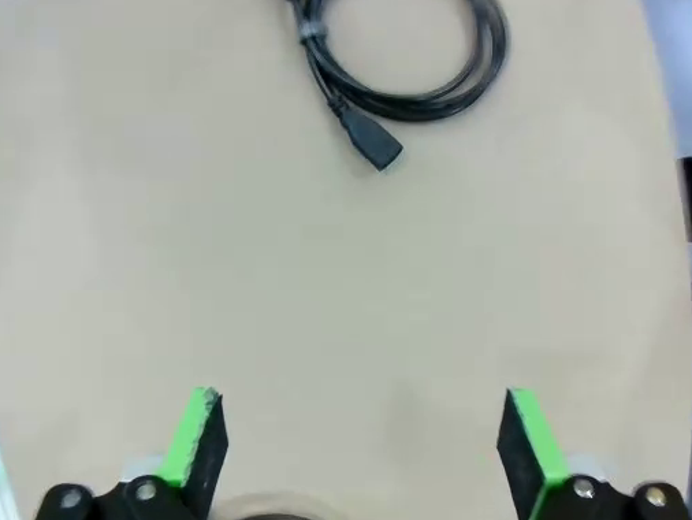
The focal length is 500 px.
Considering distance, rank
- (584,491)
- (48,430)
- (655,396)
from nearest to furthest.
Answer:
(584,491)
(48,430)
(655,396)

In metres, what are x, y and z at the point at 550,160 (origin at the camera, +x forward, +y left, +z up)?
(0.352, -0.155, 0.076)

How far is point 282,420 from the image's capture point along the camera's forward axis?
330mm

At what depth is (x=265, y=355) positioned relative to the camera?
331mm

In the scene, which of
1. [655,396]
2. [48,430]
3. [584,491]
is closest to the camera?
[584,491]

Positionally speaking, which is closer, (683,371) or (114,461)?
(114,461)

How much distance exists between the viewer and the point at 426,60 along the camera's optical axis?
0.346 metres

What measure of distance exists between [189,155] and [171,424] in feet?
0.622

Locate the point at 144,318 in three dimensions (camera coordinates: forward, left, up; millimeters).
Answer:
(325, 140, -39)

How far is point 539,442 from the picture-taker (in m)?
0.112

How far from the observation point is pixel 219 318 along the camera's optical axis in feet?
1.080

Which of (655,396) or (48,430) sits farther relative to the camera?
(655,396)

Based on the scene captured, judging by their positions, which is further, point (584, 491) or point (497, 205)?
point (497, 205)

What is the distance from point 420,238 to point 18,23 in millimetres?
378

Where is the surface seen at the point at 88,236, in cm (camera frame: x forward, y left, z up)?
(32.4, 18.4, 1.9)

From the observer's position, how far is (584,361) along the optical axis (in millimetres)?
349

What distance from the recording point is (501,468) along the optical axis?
34.0cm

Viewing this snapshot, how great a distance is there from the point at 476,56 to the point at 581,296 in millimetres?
198

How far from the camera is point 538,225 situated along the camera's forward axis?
1.145 feet

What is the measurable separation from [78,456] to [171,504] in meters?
0.296

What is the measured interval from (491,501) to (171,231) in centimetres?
30.8

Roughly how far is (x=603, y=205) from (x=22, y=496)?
0.521m

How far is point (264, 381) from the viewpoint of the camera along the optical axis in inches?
12.98
